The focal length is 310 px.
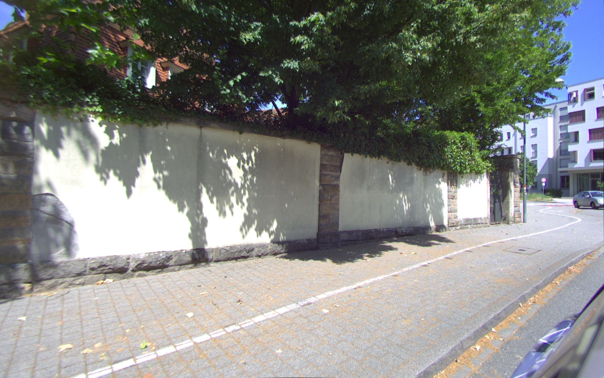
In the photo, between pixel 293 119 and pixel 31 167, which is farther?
pixel 293 119

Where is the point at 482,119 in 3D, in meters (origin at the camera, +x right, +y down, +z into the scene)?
(7.40, -2.52, 12.50)

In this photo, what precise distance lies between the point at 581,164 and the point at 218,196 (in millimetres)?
59055

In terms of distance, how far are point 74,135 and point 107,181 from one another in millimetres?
716

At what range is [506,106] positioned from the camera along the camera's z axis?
11.4 meters

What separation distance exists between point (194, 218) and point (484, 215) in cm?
1062

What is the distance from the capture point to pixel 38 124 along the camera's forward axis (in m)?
4.05

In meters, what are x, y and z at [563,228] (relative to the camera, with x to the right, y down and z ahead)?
(9.51, 1.50, 11.18)

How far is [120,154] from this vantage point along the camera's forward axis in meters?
4.62

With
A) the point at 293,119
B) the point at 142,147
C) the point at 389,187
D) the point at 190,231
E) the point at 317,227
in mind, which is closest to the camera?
the point at 142,147

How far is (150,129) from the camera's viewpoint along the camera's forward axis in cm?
489

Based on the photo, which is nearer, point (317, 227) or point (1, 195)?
point (1, 195)

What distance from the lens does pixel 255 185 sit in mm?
5990

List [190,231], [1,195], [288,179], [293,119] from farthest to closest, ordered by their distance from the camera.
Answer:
[293,119], [288,179], [190,231], [1,195]

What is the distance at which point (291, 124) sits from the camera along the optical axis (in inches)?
287

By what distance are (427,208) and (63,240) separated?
874 centimetres

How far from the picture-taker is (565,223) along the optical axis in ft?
42.3

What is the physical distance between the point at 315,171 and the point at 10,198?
4990mm

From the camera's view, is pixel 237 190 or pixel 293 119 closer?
pixel 237 190

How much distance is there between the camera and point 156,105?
18.2ft

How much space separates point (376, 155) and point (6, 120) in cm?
697

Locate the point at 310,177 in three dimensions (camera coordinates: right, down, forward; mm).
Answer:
(283, -159, 6783)

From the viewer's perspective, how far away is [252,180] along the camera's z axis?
594cm
